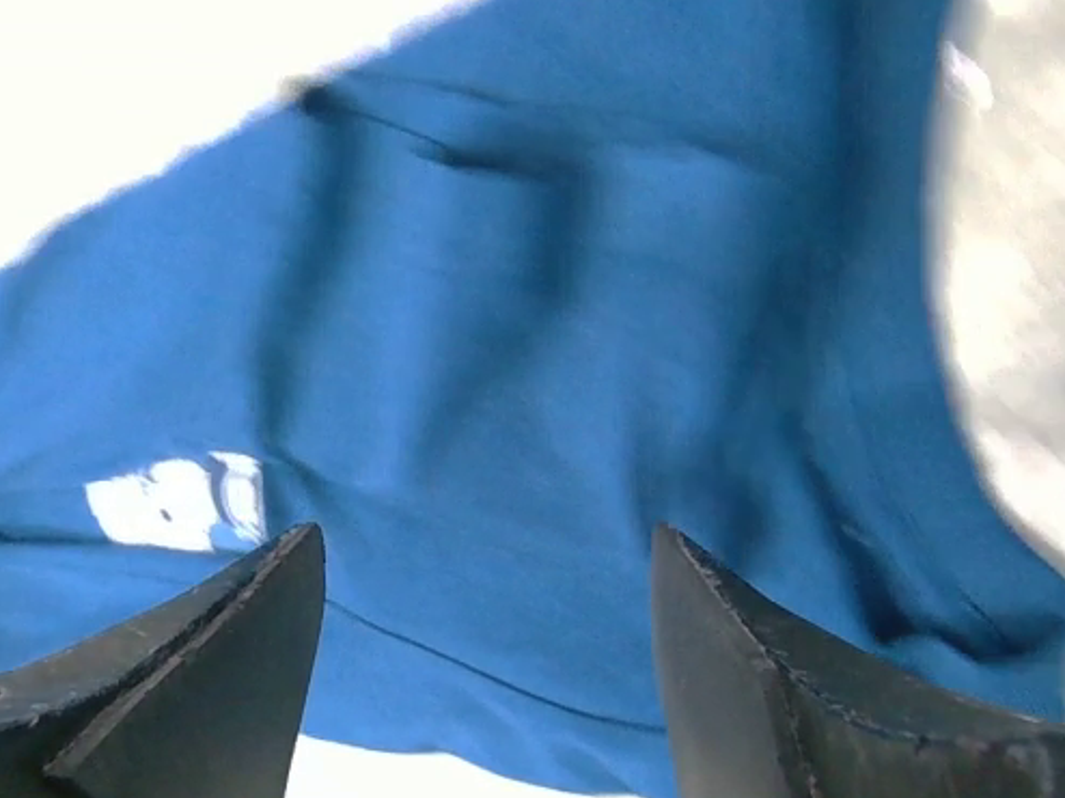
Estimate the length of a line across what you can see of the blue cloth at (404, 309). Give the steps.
Actual size ≈ 22.3 cm
Endpoints: (365, 65), (479, 763)
Apparent size = √((479 − 365)² + (763 − 65)²) = 707 px
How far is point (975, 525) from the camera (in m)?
0.186
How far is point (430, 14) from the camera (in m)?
0.223
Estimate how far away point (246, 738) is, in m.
0.107
